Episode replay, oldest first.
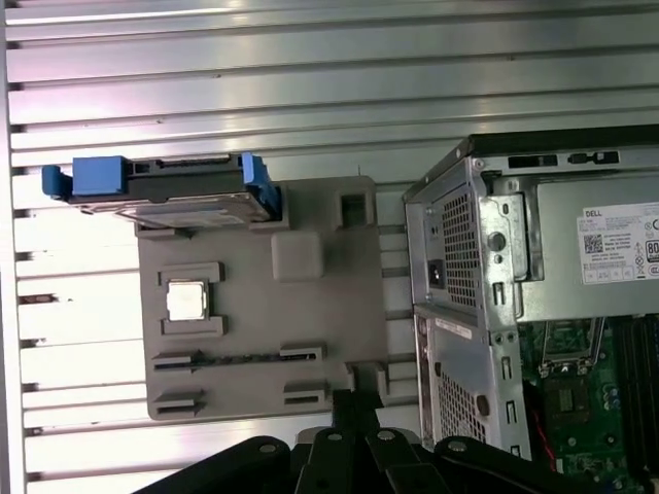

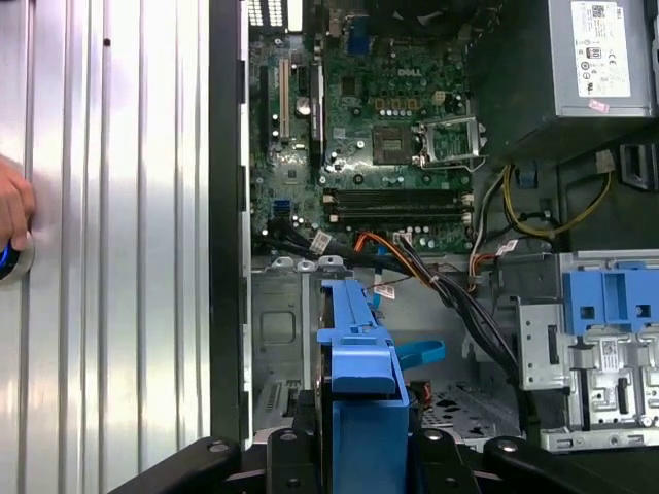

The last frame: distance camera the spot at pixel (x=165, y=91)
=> About 453 millimeters from the camera.
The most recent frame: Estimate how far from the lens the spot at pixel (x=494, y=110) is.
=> I'd estimate 406 millimeters.
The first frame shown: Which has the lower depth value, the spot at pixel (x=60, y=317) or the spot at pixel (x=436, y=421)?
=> It's the spot at pixel (x=436, y=421).
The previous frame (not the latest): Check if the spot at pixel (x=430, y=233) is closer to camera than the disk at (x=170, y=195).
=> no
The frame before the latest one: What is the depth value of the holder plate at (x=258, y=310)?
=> Close to 367 millimeters.
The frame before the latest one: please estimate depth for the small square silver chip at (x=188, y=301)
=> Depth: 354 millimeters.
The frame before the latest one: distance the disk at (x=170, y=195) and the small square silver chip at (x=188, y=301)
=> Estimated: 154 millimeters.
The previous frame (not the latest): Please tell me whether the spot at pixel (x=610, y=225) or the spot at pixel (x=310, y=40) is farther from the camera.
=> Looks like the spot at pixel (x=310, y=40).
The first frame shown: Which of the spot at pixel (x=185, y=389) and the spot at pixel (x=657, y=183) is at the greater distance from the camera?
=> Probably the spot at pixel (x=185, y=389).
